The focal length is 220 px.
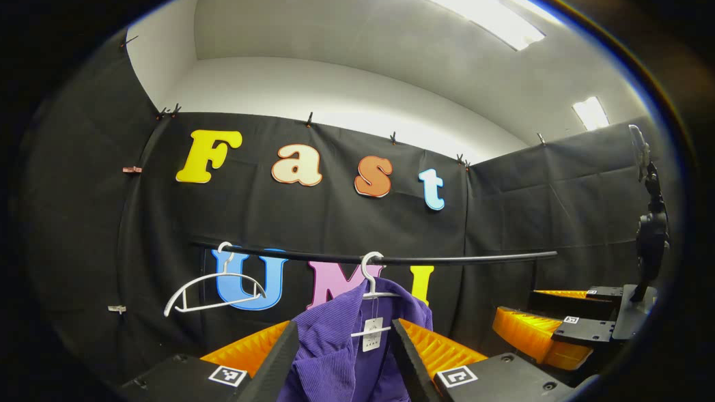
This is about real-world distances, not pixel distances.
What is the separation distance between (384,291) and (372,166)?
0.79 metres

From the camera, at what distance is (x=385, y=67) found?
179.9 centimetres

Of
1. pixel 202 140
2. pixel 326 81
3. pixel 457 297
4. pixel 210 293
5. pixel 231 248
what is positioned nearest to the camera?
pixel 231 248

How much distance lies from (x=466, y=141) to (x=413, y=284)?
152.2 cm

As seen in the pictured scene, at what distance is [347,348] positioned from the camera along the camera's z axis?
0.988ft

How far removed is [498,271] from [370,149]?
95.8 cm

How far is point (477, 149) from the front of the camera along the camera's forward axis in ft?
5.79

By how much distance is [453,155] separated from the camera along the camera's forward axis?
55.96 inches

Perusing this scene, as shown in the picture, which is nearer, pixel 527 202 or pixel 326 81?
pixel 527 202

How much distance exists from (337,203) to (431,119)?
136.2 centimetres

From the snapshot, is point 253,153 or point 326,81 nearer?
point 253,153

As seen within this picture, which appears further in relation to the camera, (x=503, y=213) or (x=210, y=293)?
(x=503, y=213)

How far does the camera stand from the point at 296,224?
0.86 m

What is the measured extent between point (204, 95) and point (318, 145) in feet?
3.27

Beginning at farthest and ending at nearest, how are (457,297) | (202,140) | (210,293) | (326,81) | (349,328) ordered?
(326,81)
(457,297)
(202,140)
(210,293)
(349,328)

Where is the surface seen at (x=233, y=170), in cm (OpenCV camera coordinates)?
(-52.6, -15.8, 82.5)

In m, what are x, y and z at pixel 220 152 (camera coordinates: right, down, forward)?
(-0.607, -0.263, 0.821)

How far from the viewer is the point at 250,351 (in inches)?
3.32

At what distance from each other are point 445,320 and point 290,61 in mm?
2519

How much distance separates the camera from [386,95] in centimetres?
173.6

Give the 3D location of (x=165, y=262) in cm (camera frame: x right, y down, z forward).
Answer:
(-78.2, 26.2, 59.9)

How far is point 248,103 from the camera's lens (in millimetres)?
1206

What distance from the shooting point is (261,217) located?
812 millimetres
